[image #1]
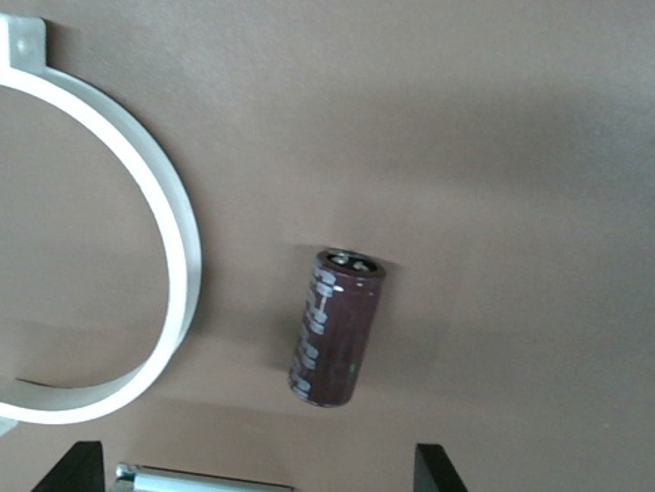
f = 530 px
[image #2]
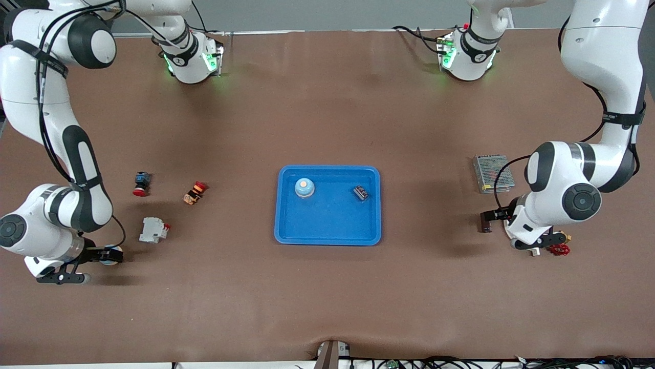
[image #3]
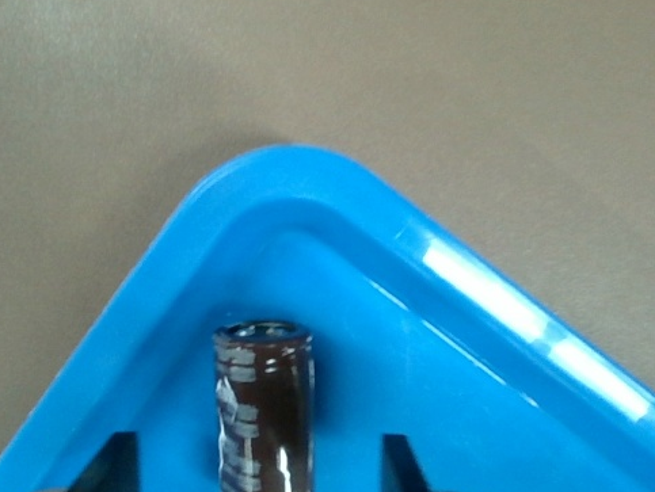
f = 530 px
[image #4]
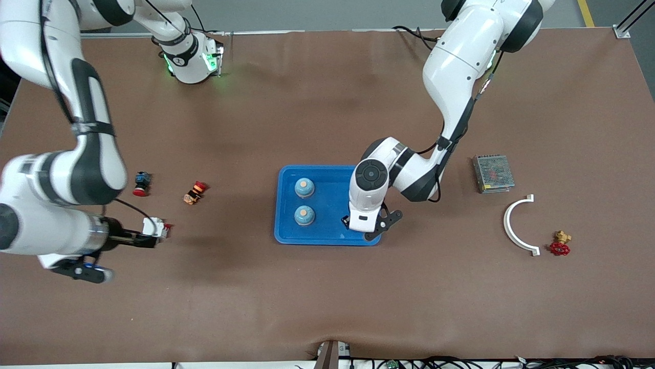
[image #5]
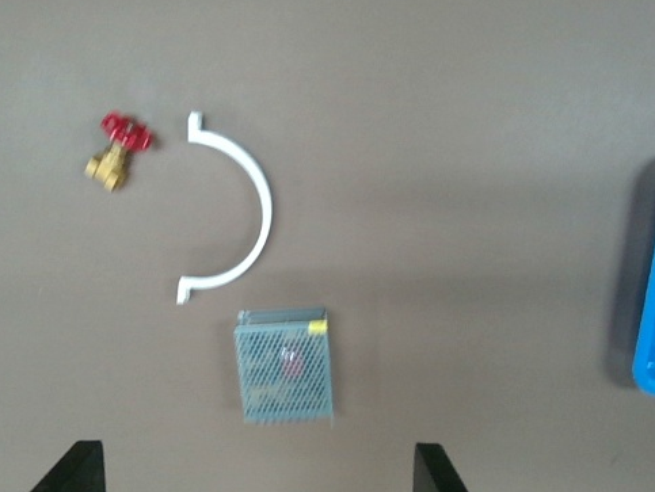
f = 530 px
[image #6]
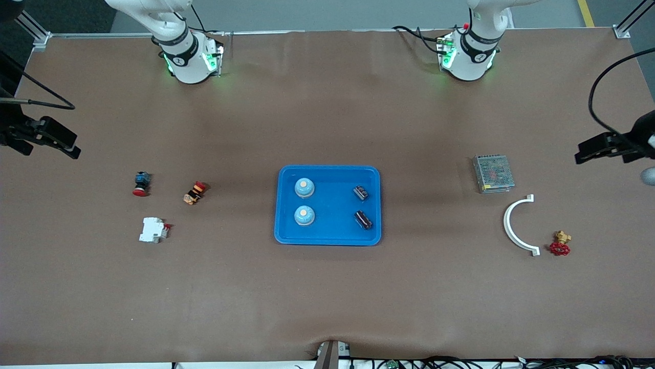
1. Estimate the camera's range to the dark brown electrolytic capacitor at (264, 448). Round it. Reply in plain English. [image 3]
Roughly 6 inches from the viewpoint.
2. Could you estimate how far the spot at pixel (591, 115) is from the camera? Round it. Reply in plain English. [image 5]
Approximately 22 inches.
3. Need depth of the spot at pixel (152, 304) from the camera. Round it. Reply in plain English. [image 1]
The depth is 10 inches.
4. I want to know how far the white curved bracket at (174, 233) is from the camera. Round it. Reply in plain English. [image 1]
I'd estimate 8 inches.
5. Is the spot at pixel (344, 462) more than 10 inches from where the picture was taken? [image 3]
no
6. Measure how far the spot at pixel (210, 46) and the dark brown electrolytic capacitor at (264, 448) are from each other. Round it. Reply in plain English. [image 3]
It comes to 5 inches.
